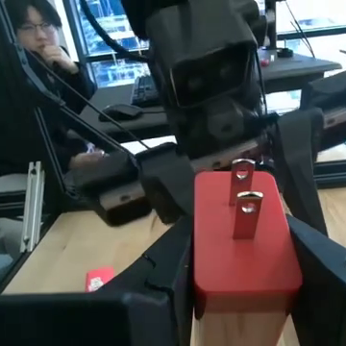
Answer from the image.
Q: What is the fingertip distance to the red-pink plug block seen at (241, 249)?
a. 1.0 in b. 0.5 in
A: a
